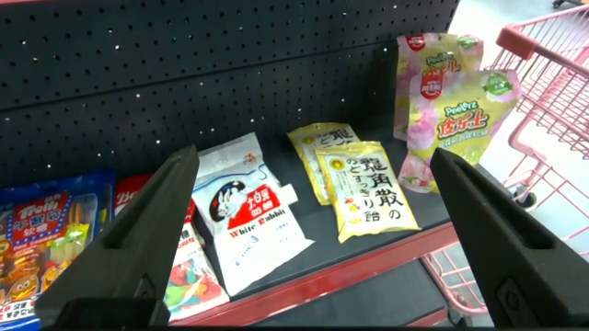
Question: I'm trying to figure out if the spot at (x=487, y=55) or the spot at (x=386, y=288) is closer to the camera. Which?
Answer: spot at (x=487, y=55)

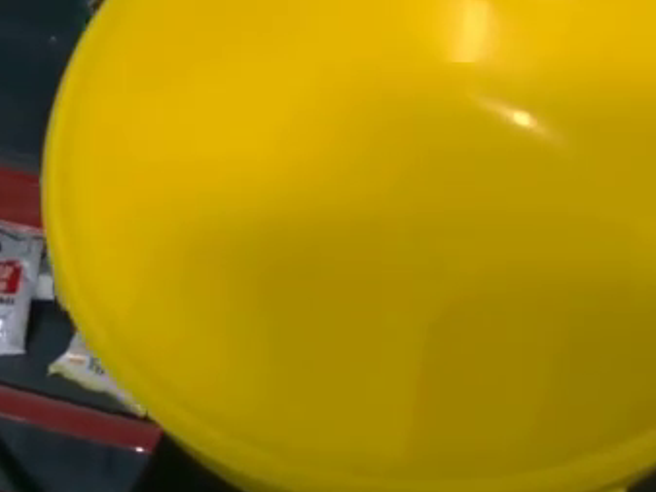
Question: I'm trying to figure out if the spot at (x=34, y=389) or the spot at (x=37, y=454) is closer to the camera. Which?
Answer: spot at (x=34, y=389)

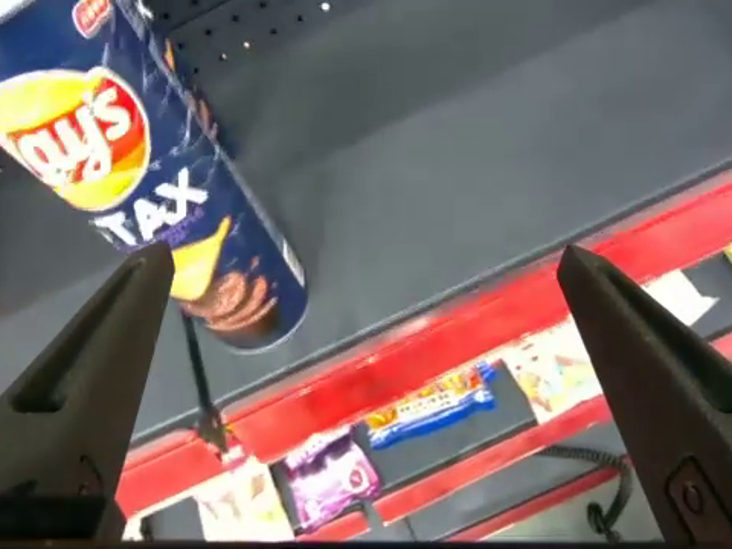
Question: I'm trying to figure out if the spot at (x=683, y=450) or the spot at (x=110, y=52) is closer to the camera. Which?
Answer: spot at (x=683, y=450)

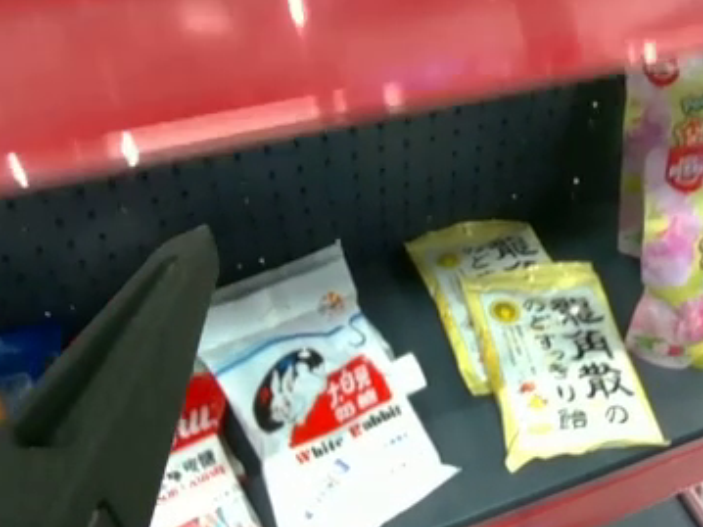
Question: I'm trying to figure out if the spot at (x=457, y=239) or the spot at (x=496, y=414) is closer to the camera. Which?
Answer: spot at (x=496, y=414)

